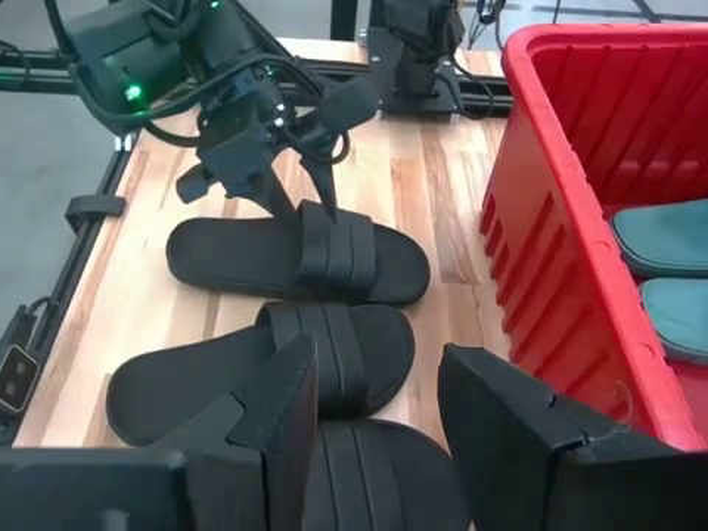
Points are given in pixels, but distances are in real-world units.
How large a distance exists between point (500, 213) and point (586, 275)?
0.204m

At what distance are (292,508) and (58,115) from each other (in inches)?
88.55

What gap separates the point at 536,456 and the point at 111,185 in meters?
0.575

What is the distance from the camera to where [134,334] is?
1.406 ft

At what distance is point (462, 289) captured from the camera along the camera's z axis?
0.495 meters

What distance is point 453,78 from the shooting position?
68.1cm

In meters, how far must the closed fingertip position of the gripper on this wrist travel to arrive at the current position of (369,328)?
0.324

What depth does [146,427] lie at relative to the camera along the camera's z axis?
13.97 inches

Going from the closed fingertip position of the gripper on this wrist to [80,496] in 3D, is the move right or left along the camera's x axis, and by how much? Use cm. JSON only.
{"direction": "left", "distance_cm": 2.6}

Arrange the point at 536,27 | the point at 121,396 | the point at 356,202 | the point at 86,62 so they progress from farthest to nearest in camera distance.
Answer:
the point at 356,202
the point at 536,27
the point at 121,396
the point at 86,62

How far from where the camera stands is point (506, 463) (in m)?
0.072

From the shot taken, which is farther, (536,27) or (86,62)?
(536,27)

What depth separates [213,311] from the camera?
17.77 inches

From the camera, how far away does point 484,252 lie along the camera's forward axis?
526mm

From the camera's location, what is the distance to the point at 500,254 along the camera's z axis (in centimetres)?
47.3

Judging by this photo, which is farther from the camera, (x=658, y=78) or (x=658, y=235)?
(x=658, y=235)

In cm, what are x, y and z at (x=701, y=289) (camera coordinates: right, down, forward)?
(33.8, 2.4, 47.8)

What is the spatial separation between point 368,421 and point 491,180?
10.97 inches

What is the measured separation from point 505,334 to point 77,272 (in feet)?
1.398

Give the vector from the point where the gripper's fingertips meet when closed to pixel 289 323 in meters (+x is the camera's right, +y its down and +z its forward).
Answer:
(-0.057, 0.027, 0.270)

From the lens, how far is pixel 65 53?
12.12 inches

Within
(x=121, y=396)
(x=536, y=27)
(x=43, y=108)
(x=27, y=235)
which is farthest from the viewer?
(x=43, y=108)

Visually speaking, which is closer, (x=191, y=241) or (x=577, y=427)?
(x=577, y=427)

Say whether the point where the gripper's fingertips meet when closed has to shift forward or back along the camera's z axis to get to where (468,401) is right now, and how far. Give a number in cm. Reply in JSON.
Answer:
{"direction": "back", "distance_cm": 2.3}

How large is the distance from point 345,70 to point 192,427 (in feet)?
2.318

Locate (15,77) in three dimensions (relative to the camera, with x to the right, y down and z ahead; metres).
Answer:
(-0.461, -0.256, 0.624)

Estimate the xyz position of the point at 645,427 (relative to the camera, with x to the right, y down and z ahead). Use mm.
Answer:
(132, 74, 222)
